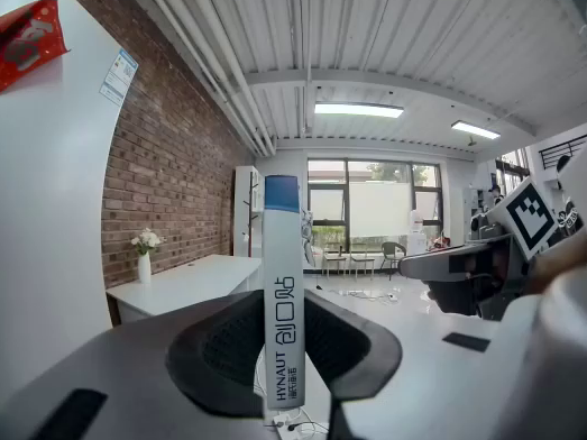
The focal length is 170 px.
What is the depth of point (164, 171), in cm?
109.3
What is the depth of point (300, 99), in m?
2.272
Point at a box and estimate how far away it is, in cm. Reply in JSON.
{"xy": [283, 302], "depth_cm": 8.6}
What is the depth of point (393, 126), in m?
2.737
